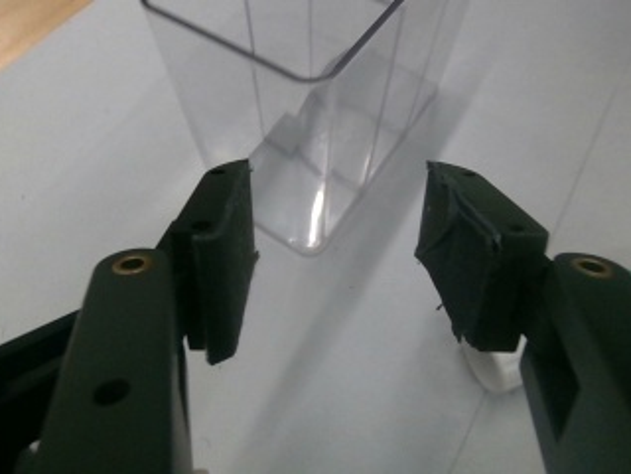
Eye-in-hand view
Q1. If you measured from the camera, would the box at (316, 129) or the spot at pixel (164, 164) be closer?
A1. box at (316, 129)

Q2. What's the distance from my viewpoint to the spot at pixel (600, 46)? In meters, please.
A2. 0.251

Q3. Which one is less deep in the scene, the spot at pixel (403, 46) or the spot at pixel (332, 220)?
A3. spot at pixel (403, 46)

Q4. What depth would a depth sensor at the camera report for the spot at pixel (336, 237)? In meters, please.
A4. 0.194

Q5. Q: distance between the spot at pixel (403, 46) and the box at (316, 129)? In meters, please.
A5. 0.046

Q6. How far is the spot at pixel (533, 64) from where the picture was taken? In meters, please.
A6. 0.244

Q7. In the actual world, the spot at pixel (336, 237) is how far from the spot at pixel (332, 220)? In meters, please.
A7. 0.009

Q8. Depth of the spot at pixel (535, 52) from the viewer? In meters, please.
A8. 0.248

